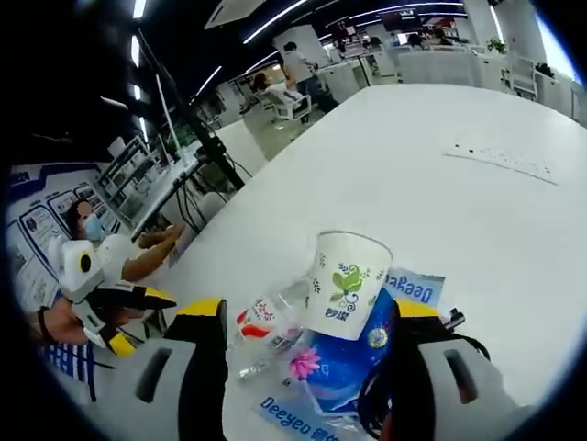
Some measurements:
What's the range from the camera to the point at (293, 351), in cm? Around 16 centimeters.
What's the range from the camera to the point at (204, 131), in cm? Around 49 centimeters.
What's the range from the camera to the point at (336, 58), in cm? Around 392 centimeters.
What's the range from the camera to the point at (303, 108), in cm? Around 223 centimeters.
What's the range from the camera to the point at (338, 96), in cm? Around 291 centimeters.
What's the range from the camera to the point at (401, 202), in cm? Around 26 centimeters.
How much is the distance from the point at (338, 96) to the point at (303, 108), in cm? Around 116 centimeters.
